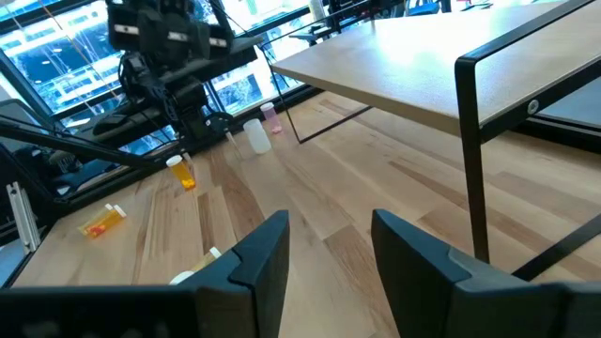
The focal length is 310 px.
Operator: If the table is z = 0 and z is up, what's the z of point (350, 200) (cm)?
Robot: Measured up from the table, point (350, 200) is at 0.0 centimeters.
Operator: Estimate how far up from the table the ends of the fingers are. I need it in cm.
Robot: The fingertips are 16.1 centimeters off the table.
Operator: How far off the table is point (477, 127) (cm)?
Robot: Point (477, 127) is 14.7 centimeters above the table.
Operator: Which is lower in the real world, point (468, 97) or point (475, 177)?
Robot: Of point (468, 97) and point (475, 177), point (475, 177) is lower.
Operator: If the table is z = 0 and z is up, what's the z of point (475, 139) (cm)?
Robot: Measured up from the table, point (475, 139) is at 14.1 centimeters.
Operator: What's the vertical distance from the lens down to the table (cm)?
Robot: The camera is 23.3 centimeters above the table.
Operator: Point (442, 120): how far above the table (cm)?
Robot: Relative to the table, the height of point (442, 120) is 14.7 centimeters.
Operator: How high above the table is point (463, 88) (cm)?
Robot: Measured up from the table, point (463, 88) is at 16.9 centimeters.
